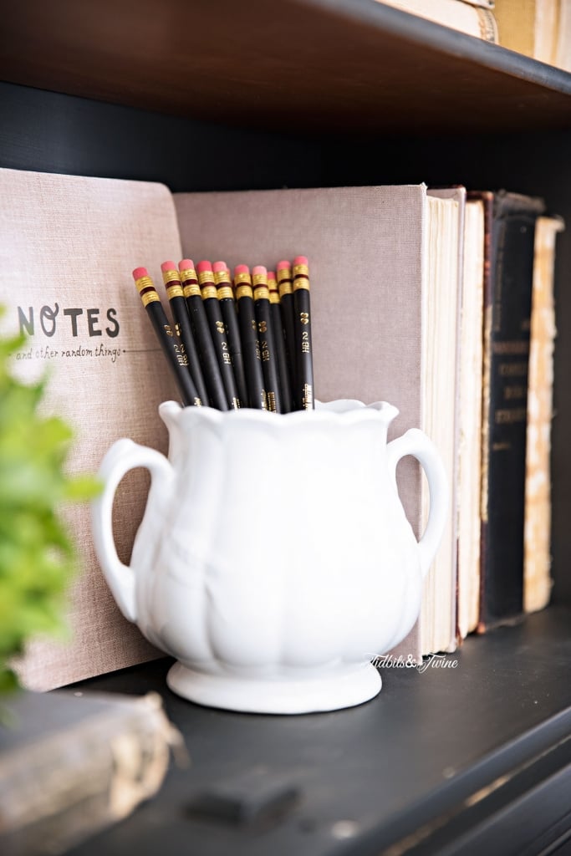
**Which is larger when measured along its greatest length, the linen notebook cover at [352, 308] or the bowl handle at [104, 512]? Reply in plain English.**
The bigger one is the linen notebook cover.

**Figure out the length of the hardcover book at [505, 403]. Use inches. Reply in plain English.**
It measures roughly 10.4 in.

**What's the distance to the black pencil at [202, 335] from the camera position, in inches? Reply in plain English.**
The camera is 33.9 in from the black pencil at [202, 335].

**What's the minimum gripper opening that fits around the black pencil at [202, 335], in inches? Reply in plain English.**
It measures about 0.3 in.

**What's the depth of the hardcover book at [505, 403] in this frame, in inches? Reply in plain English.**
Estimated at 39.1 in.

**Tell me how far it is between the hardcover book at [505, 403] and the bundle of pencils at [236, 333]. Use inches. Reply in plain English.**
They're about 8.2 in apart.

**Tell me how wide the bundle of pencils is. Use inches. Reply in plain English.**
Something like 3.9 in.

